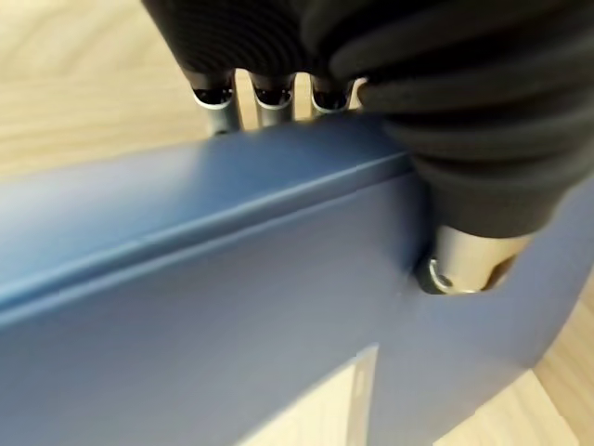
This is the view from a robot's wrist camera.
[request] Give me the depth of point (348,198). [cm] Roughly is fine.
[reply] 7 centimetres
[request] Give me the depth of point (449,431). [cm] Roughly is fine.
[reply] 21 centimetres
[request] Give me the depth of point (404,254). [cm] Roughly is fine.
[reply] 9 centimetres
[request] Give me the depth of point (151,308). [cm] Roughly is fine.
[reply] 6 centimetres
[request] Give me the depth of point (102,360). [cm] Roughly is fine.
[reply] 6 centimetres
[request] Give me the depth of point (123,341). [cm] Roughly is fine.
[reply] 6 centimetres
